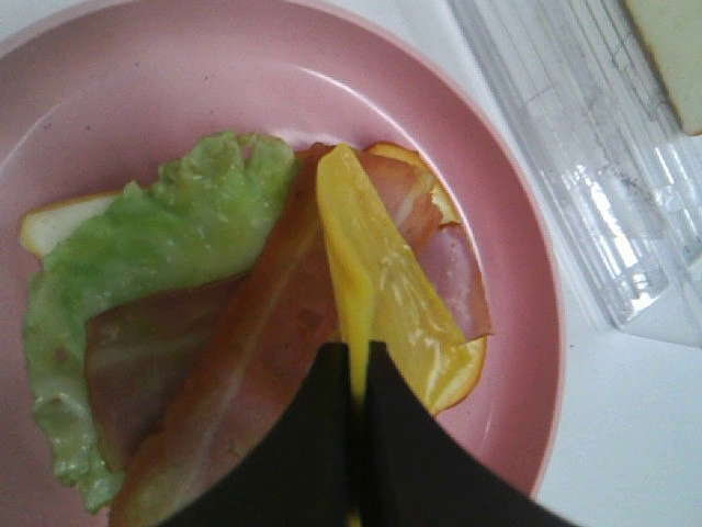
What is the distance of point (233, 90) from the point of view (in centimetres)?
18.3

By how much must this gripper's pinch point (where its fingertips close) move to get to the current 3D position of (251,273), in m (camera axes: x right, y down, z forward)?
(-0.028, -0.022, 0.034)

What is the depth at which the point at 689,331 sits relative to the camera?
8.31 inches

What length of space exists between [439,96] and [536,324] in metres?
0.091

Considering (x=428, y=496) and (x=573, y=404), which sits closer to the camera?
(x=428, y=496)

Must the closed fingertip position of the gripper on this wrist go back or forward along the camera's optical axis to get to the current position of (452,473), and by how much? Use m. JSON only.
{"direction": "back", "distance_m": 0.050}

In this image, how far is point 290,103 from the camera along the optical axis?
0.624 ft

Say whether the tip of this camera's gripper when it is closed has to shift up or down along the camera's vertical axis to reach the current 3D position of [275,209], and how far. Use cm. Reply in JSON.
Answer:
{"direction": "up", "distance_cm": 4.1}

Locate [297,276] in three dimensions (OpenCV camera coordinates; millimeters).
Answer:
(-15, 11, 157)

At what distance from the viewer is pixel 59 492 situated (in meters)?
0.149

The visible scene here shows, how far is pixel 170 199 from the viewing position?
5.92 inches

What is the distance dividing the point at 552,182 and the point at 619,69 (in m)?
0.078

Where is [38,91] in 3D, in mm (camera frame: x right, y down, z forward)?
(-85, -41, 151)

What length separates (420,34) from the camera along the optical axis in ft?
0.742

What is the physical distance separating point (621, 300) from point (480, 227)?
0.300 ft

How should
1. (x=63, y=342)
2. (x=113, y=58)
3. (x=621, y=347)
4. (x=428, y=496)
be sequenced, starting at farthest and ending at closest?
(x=621, y=347)
(x=113, y=58)
(x=63, y=342)
(x=428, y=496)

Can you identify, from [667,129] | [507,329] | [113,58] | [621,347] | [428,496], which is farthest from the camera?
[667,129]

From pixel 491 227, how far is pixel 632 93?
12.8 cm

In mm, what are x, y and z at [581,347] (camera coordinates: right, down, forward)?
(104, 48, 243)

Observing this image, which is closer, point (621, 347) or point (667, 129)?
point (621, 347)

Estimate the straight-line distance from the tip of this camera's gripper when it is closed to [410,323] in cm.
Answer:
4.3

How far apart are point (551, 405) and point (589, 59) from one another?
166 millimetres

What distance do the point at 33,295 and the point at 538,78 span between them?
0.708 feet

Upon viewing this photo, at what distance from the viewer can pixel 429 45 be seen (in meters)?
0.227

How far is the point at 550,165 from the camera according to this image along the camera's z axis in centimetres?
24.2

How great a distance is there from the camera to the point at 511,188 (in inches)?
7.85
